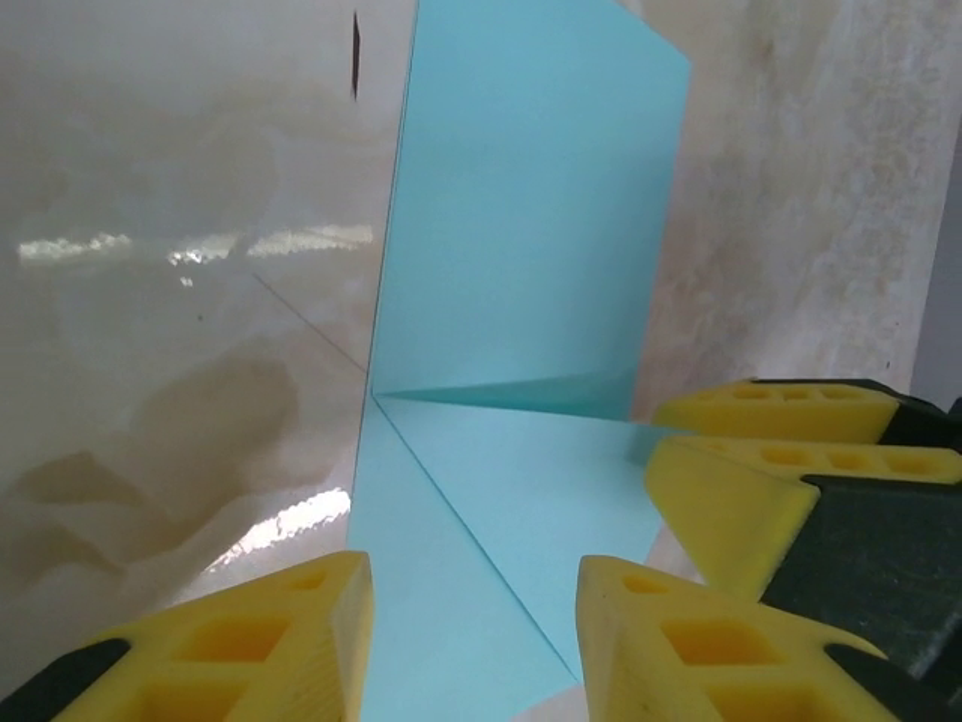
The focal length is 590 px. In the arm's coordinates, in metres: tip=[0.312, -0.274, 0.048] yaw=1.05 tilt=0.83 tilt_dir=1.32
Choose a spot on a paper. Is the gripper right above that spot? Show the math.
Paper: pixel (546, 104)
Going straight down, the gripper lands at: (354, 512)
Offset right in the picture ≈ 0.055 m
Offset up in the picture ≈ 0.080 m
Picture right, in the arm's axes = (cos(yaw), sin(yaw)) = (cos(1.05), sin(1.05)) = (0.498, 0.867)
Picture up, in the arm's axes = (-sin(yaw), cos(yaw)) = (-0.867, 0.498)
Move = offset right · picture right + offset up · picture up = 0.055 · (0.498, 0.867) + 0.080 · (-0.867, 0.498) = (-0.042, 0.088) m
Target = tip + move = (0.312, -0.274) + (-0.042, 0.088) = (0.270, -0.186) m
Distance to move = √((-0.042)² + 0.088²) = 0.098 m
Lined up (within 0.02 m)? 0.098 ≥ 0.02, so no
